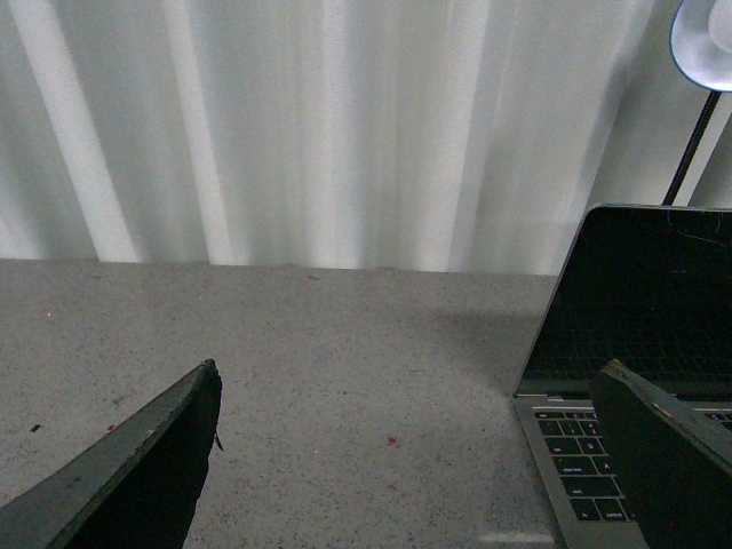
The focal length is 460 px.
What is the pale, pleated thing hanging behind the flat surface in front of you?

A curtain

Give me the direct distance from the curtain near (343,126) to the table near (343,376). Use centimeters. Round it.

28

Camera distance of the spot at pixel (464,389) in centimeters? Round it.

44

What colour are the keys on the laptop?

Black

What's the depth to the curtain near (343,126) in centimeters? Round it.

53

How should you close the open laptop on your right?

Gently lower the lid, keeping fingers clear

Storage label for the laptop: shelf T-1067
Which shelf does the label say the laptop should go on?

The laptop should go on shelf T-1067.

